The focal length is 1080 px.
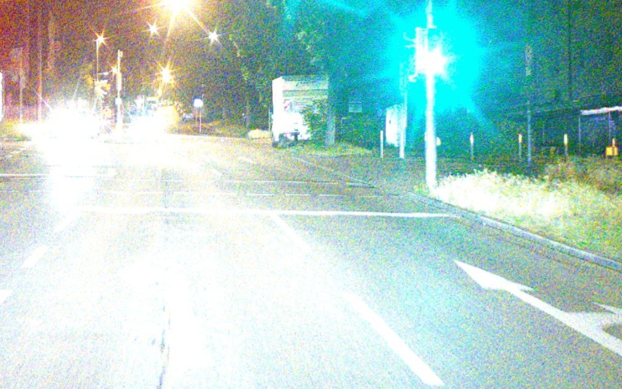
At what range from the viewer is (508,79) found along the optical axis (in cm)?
6116

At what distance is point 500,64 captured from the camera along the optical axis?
62.4m

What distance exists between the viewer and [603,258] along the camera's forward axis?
11989 mm

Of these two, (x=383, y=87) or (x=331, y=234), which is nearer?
(x=331, y=234)

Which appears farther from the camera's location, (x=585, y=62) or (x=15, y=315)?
(x=585, y=62)

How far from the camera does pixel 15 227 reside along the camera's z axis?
1400cm

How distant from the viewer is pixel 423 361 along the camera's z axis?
6911 millimetres

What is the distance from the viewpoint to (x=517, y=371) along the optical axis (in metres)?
6.82

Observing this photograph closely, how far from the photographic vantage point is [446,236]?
14224 mm

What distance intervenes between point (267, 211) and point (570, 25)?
123ft

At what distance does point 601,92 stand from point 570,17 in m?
4.86

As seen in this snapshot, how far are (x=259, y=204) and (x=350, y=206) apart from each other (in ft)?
5.00

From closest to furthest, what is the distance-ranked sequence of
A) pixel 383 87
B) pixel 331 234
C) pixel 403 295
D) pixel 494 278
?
pixel 403 295 → pixel 494 278 → pixel 331 234 → pixel 383 87

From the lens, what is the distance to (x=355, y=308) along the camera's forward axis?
8683mm

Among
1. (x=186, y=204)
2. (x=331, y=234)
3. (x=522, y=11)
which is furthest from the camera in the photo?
(x=522, y=11)

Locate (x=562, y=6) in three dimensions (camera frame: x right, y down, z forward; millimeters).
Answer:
(11849, -8484, 52047)

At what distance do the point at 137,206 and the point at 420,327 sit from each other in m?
9.96

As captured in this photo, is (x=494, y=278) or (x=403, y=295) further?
(x=494, y=278)

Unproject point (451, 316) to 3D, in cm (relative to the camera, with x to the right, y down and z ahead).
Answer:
(109, 90, 866)

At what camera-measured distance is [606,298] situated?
9697 millimetres

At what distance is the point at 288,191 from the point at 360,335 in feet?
46.4

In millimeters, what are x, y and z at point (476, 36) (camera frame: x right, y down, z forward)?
(10807, -9949, 72033)

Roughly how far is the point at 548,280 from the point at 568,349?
3.23m
